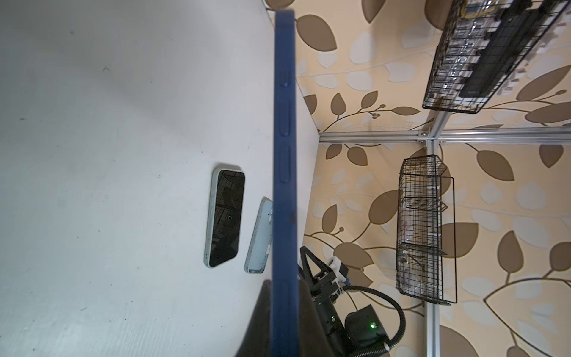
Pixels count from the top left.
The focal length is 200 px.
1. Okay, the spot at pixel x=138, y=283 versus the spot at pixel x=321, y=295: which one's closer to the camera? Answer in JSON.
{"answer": "spot at pixel x=138, y=283"}
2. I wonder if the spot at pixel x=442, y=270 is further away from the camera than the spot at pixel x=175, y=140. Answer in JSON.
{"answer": true}
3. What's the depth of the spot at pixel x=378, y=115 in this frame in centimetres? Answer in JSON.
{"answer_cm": 70.1}
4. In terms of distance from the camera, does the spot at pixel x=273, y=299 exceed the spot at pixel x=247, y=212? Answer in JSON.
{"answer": false}
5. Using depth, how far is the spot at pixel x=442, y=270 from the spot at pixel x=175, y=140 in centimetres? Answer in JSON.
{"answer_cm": 74.4}
